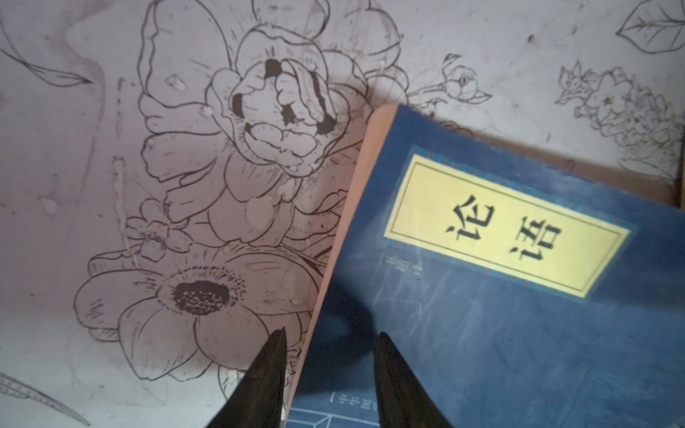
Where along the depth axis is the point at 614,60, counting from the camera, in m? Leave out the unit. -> 0.106
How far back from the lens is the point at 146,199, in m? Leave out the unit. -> 0.096
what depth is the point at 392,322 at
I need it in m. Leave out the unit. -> 0.098
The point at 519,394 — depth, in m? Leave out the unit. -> 0.108
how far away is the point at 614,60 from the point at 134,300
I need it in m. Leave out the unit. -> 0.228
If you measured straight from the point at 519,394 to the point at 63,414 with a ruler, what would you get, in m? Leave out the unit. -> 0.200
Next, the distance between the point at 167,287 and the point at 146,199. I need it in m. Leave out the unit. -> 0.035
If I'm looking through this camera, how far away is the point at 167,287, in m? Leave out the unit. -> 0.101
